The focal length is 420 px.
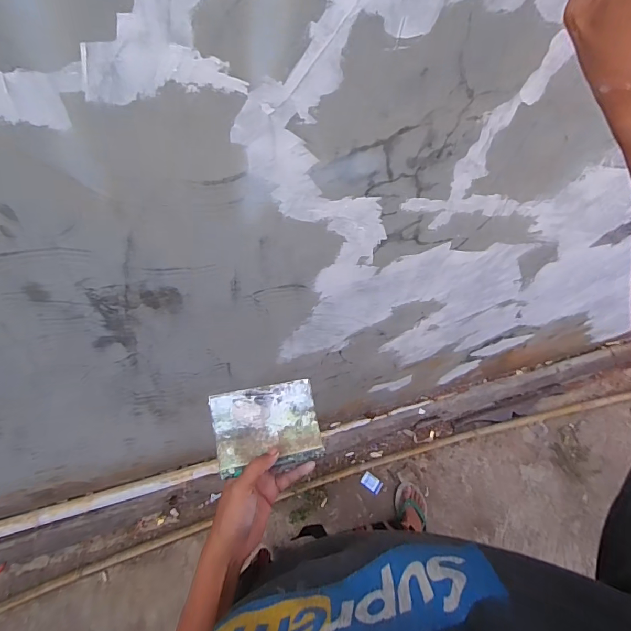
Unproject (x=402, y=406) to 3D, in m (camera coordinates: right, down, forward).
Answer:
(0.302, 0.316, 1.452)

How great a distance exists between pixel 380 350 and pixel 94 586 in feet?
3.803

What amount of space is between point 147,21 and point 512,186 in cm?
45.3

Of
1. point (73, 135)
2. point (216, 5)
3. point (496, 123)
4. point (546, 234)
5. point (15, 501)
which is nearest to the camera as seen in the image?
point (216, 5)

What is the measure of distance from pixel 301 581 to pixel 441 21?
0.452 m

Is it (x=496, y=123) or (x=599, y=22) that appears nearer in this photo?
(x=599, y=22)

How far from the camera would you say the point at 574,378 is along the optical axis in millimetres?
1517

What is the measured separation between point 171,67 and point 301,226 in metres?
0.222

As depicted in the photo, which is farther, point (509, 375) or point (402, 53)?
point (509, 375)

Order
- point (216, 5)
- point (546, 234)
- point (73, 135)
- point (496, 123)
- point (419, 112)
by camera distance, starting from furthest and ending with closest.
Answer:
point (546, 234), point (496, 123), point (419, 112), point (73, 135), point (216, 5)

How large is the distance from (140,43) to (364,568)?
406 millimetres

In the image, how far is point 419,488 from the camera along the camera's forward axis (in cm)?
139.8

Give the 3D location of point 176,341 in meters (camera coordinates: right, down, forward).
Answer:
(-0.214, 0.041, 0.643)

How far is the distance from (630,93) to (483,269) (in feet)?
1.668

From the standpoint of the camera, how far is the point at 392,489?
4.585 ft

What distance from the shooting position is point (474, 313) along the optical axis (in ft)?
2.980

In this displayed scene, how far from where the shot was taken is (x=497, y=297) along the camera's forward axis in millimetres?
876

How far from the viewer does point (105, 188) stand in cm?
36.7

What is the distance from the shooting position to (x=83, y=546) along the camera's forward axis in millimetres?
1283

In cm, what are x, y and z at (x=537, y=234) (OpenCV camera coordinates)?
(35.5, -13.0, 66.9)

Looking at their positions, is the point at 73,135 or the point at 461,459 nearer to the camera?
the point at 73,135

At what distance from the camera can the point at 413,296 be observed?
0.741 metres

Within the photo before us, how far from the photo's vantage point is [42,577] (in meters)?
1.240
